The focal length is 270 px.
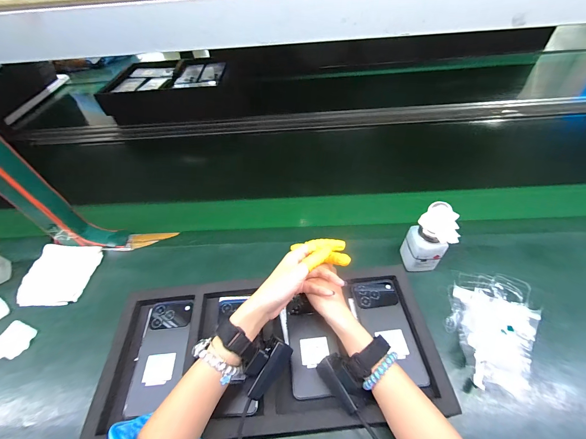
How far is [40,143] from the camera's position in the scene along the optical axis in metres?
0.834

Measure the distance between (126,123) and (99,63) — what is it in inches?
27.28

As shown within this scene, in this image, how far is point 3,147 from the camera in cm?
43.5

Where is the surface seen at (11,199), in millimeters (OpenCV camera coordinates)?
(-510, -37, 482)

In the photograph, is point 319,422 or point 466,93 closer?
point 319,422

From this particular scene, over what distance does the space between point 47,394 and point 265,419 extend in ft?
1.096

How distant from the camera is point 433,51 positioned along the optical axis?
1445 mm

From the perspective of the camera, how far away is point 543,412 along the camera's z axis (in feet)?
1.159

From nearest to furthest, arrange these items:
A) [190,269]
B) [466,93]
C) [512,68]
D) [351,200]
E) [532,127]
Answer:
[190,269]
[351,200]
[532,127]
[512,68]
[466,93]

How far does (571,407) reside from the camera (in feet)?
1.189

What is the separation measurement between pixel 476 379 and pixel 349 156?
944 millimetres

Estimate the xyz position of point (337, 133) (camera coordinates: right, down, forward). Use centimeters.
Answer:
(18.9, -36.5, 113.3)

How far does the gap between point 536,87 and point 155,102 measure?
2.004 meters

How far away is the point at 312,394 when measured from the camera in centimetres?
36.9

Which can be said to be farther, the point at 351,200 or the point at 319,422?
the point at 351,200

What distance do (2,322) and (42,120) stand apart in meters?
0.971

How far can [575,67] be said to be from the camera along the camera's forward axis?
150.5 cm

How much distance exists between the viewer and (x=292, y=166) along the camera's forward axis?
45.99 inches

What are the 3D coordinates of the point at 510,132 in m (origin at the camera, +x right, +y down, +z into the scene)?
(0.708, -0.283, 0.868)

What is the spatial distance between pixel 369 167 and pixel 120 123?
3.290 feet

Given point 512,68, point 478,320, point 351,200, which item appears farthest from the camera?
point 512,68

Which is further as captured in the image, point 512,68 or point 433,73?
point 433,73

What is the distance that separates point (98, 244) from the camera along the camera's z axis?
0.559 metres
